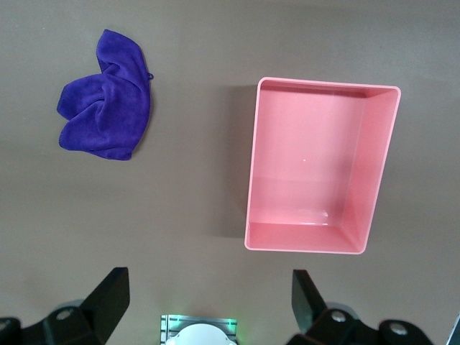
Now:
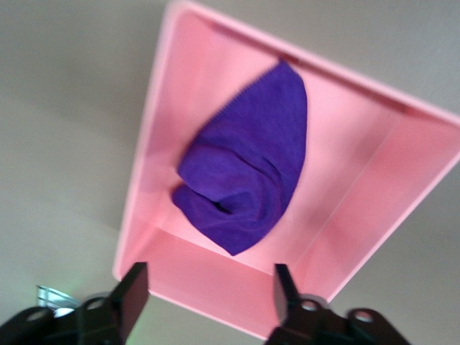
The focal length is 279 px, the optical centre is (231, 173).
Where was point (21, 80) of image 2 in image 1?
[147, 152]
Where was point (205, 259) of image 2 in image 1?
[286, 229]
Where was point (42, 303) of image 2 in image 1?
[163, 335]
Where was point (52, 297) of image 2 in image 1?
[172, 325]
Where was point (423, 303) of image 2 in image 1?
[428, 206]
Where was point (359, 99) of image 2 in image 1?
[341, 98]
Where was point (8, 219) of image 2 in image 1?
[135, 262]
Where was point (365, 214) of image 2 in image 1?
[371, 151]
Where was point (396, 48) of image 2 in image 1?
[348, 69]
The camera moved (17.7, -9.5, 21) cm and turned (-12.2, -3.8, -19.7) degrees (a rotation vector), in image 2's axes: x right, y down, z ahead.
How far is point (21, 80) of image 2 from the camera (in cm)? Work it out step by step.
Same point in image 1: (147, 152)
Lens distortion: small
Without the rotation = (147, 152) rotated by (12.2, 3.8, 19.7) degrees = (186, 67)
Disparity in x = 186 − 21 = 165 px
Pixels from centre = 186 − 231 = -45 px
Depth = (focal length × move right − pixels from centre × move ahead) ÷ disparity = (279 × 17.7 − (-45) × 21) ÷ 165 = (4938.3 − (-945)) ÷ 165 = 5883.3 ÷ 165 = 35.7 cm
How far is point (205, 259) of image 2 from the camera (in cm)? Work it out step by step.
Same point in image 1: (286, 229)
Lens distortion: small
Without the rotation = (286, 229) rotated by (12.2, 3.8, 19.7) degrees = (292, 188)
Disparity in x = 292 − 205 = 87 px
Pixels from centre = 292 − 231 = 61 px
Depth = (focal length × move right − pixels from centre × move ahead) ÷ disparity = (279 × 17.7 − 61 × 21) ÷ 87 = (4938.3 − 1281) ÷ 87 = 3657.3 ÷ 87 = 42.0 cm
